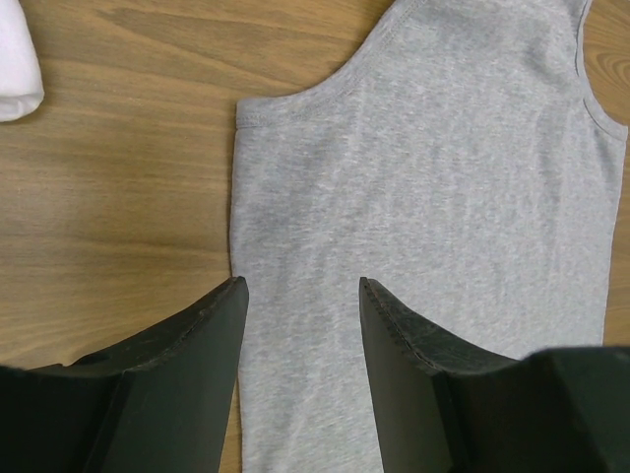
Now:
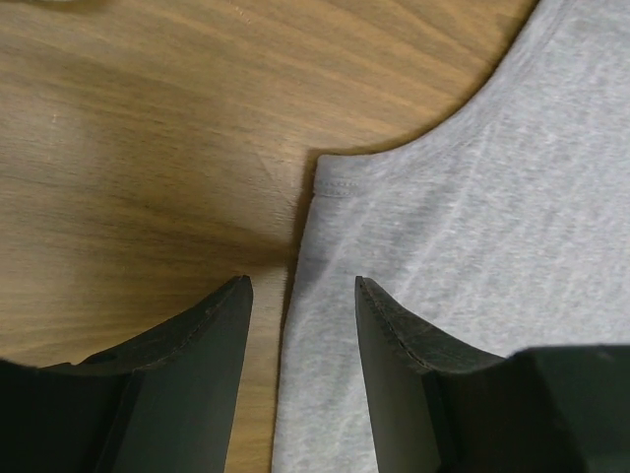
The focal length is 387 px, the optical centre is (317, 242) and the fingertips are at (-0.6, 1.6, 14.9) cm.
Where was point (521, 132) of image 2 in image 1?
[394, 85]
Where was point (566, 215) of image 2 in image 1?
[449, 150]
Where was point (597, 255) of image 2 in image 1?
[485, 185]
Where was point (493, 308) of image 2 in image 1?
[403, 227]
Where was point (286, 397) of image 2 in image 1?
[247, 366]
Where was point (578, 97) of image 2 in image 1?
[436, 58]
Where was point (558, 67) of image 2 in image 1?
[414, 38]
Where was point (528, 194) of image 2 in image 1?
[411, 132]
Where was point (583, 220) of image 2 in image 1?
[465, 155]
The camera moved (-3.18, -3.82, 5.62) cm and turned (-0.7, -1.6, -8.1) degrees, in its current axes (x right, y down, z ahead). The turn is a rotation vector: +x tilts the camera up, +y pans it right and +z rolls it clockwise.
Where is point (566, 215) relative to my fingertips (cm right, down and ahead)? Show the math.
Match in image 1: (449, 150)
Lens distortion: small
With the camera's turn undone = (449, 150) rotated by (0.7, 1.6, 8.1) degrees = (474, 165)
Disparity in x = 474 - 566 = -92 px
Pixels from centre = 474 - 317 = 157 px
Depth = (focal length * move right - pixels from centre * move ahead) / disparity = (387 * (-3.18) - 157 * 5.62) / (-92) = (-1230.66 - 882.34) / (-92) = -2113 / (-92) = 23.0 cm
Right of the camera: about 15.0 cm
Down from the camera: about -1.6 cm
Offset = (right, down, depth) - fingertips = (15.0, -1.6, 23.0) - (-0.6, 1.6, 14.9) = (15.6, -3.2, 8.1) cm
If I closed now, would that point be between the fingertips? no
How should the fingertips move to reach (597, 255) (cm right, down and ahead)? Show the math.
Match in image 1: (485, 185)
Lens distortion: small
With the camera's turn undone = (485, 185) rotated by (0.7, 1.6, 8.1) degrees = (505, 205)
Disparity in x = 505 - 597 = -92 px
Pixels from centre = 505 - 317 = 188 px
Depth = (focal length * move right - pixels from centre * move ahead) / disparity = (387 * (-3.18) - 188 * 5.62) / (-92) = (-1230.66 - 1056.56) / (-92) = -2287.22 / (-92) = 24.9 cm
Right of the camera: about 18.3 cm
Down from the camera: about 0.9 cm
Offset = (right, down, depth) - fingertips = (18.3, 0.9, 24.9) - (-0.6, 1.6, 14.9) = (18.9, -0.7, 10.0) cm
If I closed now, would that point be between the fingertips? no
